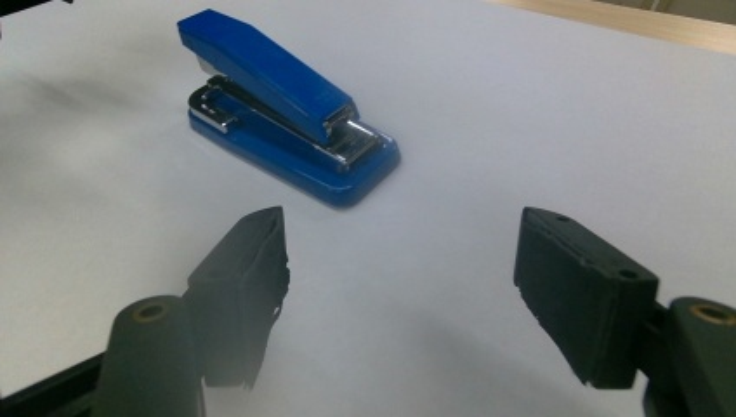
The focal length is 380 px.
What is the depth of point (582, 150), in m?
0.194
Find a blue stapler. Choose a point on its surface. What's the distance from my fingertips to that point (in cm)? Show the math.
Where the fingertips would meet: at (397, 230), depth ≈ 11.2 cm
Blue stapler: at (269, 108), depth ≈ 19.8 cm
Forward = object depth - fingertip depth = 19.8 - 11.2 = 8.6 cm
Right of the fingertips ≈ -6.0 cm
Down from the fingertips ≈ -5.9 cm
Total distance = √(forward² + right² + down²) = √(8.6² + (-6.0)² + (-5.9)²) = 12.0 cm
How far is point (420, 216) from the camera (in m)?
0.174
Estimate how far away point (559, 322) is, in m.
0.080
